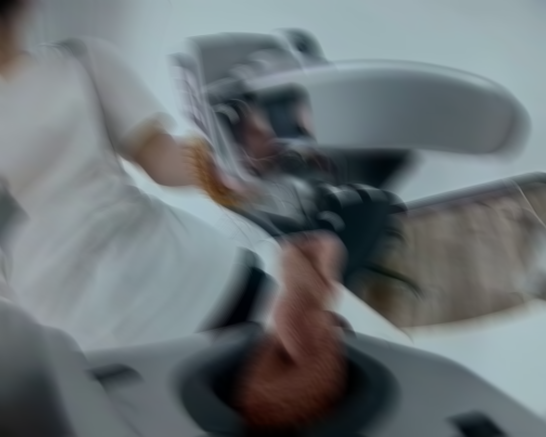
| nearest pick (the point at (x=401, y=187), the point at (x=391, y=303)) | point at (x=391, y=303) |
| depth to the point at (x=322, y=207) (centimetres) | 98.6 |
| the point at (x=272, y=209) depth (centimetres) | 16.7 |
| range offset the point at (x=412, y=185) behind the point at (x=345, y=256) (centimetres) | 17.1 |
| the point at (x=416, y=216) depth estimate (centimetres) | 88.2 |
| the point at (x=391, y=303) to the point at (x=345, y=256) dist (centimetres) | 43.5 |
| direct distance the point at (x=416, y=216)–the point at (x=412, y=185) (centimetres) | 24.8 |
